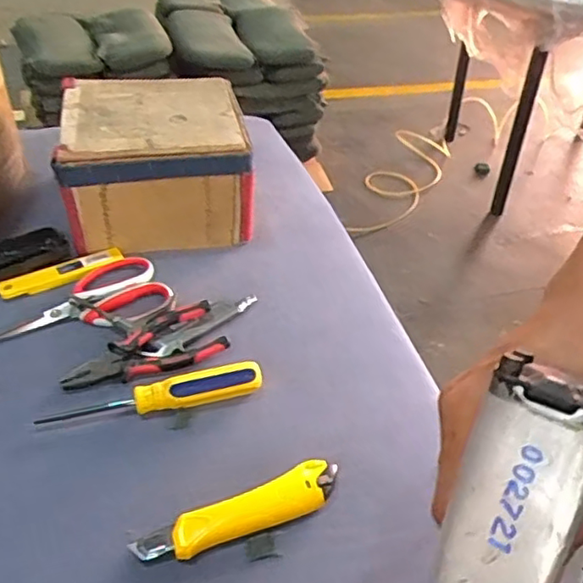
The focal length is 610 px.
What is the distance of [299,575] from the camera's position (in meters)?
0.442

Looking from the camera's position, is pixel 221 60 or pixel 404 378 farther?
pixel 221 60

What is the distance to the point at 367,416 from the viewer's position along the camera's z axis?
567 mm

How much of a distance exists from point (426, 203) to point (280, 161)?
1.476 meters

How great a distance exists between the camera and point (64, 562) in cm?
44.5

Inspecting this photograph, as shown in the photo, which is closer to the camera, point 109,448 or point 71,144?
point 109,448

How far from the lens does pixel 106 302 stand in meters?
0.651

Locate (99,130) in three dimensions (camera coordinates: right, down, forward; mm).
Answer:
(-220, -185, 703)

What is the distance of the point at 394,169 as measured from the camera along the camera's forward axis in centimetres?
243.4

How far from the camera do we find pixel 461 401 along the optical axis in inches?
10.38

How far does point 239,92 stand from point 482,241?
37.85 inches

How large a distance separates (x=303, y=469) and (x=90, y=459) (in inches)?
6.98

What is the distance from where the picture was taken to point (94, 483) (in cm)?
49.2

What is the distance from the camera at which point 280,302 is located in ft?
2.226

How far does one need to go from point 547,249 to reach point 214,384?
1.832 metres

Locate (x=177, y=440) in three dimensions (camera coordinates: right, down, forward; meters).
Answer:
(-0.097, 0.127, 0.524)

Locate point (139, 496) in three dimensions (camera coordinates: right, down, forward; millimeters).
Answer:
(-120, 161, 483)

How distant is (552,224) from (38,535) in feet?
7.019

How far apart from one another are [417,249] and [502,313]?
362 mm

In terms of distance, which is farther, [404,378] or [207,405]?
[404,378]

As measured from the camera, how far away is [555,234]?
218.8 cm

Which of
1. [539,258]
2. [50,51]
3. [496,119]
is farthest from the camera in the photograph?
[496,119]

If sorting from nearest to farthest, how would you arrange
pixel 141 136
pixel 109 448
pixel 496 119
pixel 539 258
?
pixel 109 448 → pixel 141 136 → pixel 539 258 → pixel 496 119
